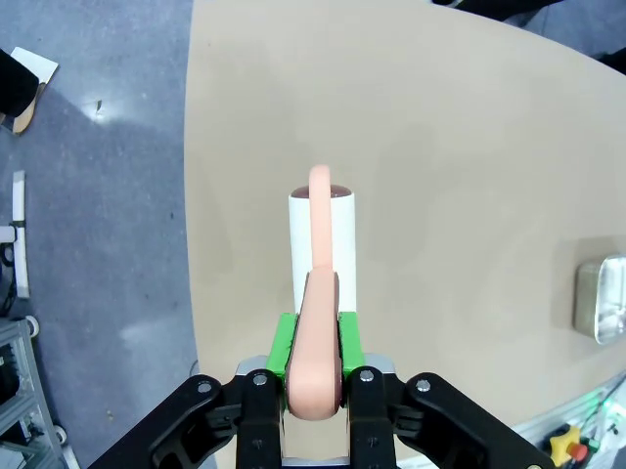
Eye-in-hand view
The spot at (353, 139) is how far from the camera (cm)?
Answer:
36.5 centimetres
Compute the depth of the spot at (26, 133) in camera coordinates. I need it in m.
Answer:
0.983 metres
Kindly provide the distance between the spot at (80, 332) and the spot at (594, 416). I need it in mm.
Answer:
1629 millimetres
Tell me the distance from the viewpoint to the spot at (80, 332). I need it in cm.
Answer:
105.2 centimetres
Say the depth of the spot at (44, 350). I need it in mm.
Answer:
1023 millimetres
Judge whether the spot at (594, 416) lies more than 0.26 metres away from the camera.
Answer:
yes
